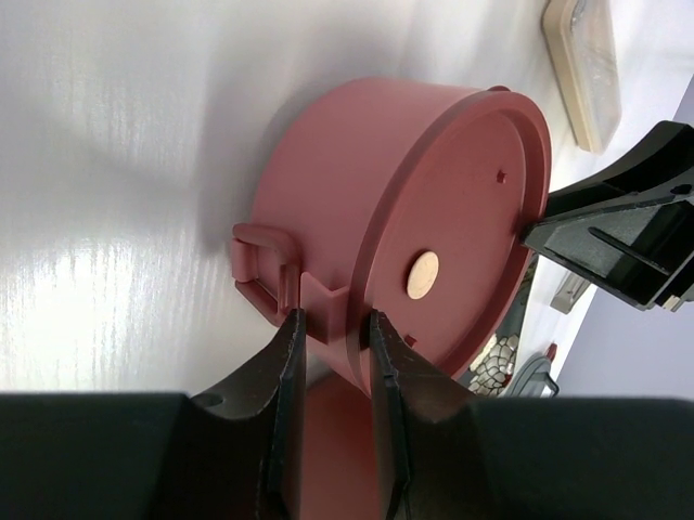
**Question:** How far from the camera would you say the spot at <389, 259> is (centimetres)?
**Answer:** 16.0 centimetres, roughly.

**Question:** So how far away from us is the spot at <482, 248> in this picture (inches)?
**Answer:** 8.4 inches, roughly.

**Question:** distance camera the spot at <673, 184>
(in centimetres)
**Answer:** 21.8 centimetres, roughly.

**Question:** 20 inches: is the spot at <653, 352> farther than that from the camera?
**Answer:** yes

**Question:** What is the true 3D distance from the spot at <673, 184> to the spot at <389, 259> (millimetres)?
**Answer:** roughly 169 millimetres

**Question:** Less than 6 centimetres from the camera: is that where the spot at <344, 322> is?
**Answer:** no

